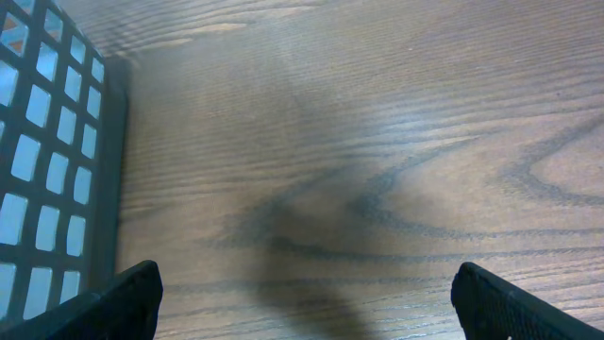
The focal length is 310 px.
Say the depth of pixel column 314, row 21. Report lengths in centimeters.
30.4 centimetres.
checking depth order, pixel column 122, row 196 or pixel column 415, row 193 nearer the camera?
Pixel column 415, row 193.
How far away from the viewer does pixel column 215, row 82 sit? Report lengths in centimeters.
29.6 centimetres.
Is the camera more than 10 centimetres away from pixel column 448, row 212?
Yes.
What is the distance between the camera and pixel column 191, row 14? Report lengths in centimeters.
33.6 centimetres.
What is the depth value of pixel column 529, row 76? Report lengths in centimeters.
24.6 centimetres.
